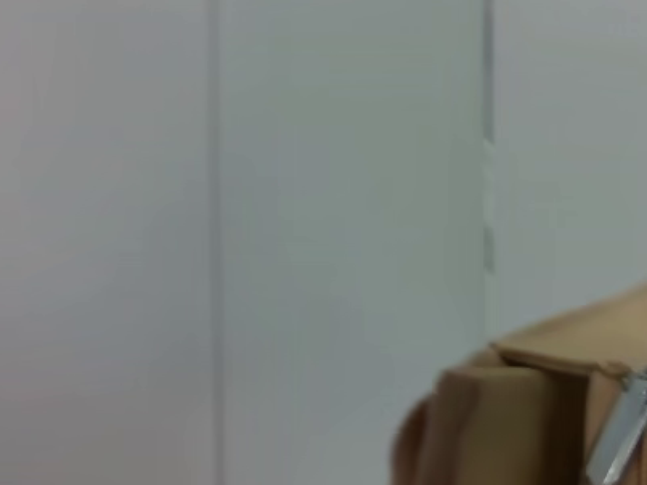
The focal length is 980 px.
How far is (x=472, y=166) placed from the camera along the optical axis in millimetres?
925

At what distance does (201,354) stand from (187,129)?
0.472 feet

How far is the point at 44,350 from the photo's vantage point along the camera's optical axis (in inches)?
20.71

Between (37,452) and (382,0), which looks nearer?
(37,452)

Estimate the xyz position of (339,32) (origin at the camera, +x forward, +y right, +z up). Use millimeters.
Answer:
(731, 12, 158)

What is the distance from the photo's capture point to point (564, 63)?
88.8 cm

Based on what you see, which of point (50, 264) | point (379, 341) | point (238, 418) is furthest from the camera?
point (379, 341)

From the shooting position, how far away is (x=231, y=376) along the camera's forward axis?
654 millimetres

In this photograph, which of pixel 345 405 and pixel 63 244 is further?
pixel 345 405

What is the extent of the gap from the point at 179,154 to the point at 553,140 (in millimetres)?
429

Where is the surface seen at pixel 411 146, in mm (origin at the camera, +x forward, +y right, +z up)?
(830, 75, 82)

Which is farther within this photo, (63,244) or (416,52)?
(416,52)

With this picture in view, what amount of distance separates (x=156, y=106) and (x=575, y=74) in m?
0.454

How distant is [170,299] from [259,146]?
0.408ft

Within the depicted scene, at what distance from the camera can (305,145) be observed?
27.61 inches

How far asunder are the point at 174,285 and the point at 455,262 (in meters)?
0.371

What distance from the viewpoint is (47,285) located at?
0.524 meters

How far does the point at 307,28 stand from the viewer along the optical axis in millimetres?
697

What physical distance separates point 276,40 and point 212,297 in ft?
0.599

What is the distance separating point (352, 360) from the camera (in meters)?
0.772

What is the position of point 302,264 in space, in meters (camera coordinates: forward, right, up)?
(0.709, -0.015, -0.016)

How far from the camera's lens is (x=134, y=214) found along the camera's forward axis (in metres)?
0.569

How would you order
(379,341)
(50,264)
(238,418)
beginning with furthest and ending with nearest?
(379,341), (238,418), (50,264)
